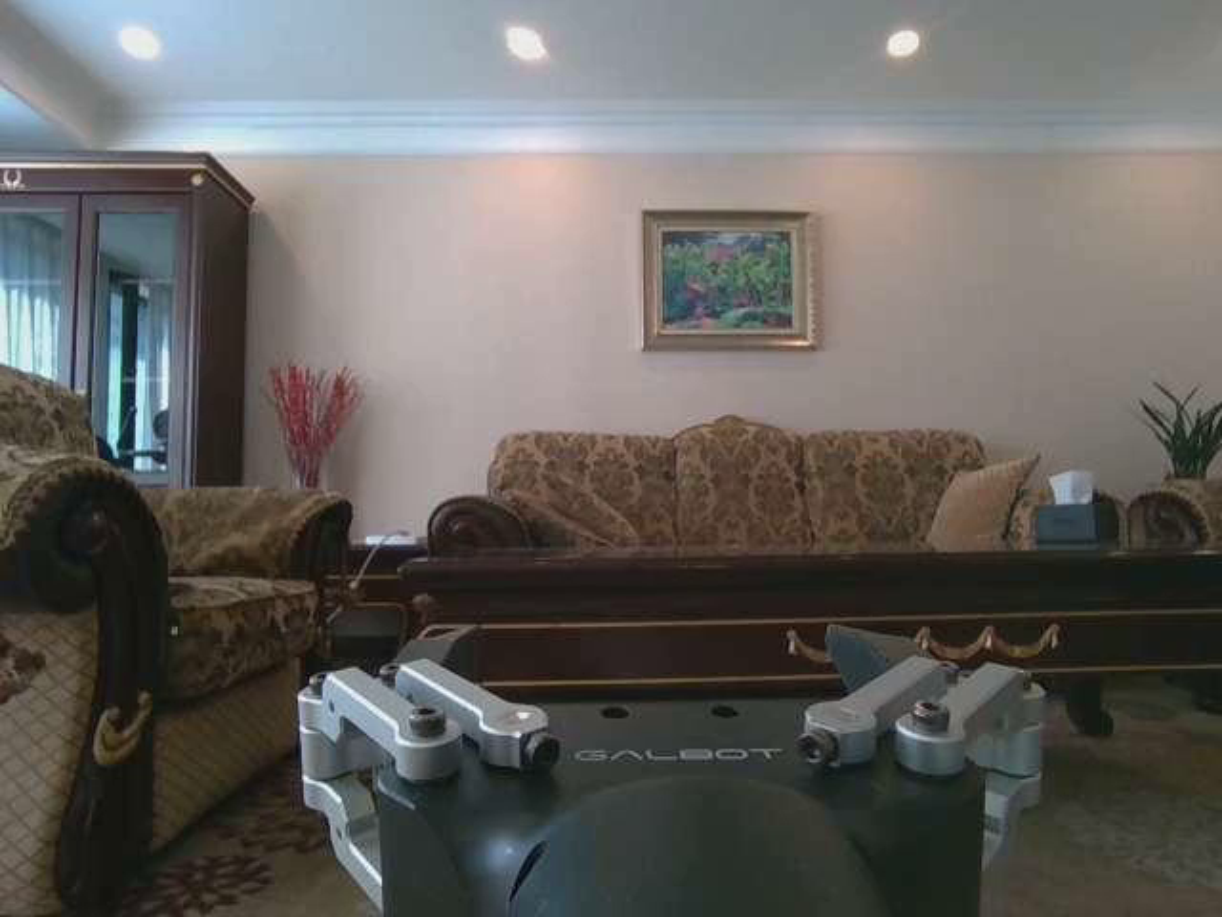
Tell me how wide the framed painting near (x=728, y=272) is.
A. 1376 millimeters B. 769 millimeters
B
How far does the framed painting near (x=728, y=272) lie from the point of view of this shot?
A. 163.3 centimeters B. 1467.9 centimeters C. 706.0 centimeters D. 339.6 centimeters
D
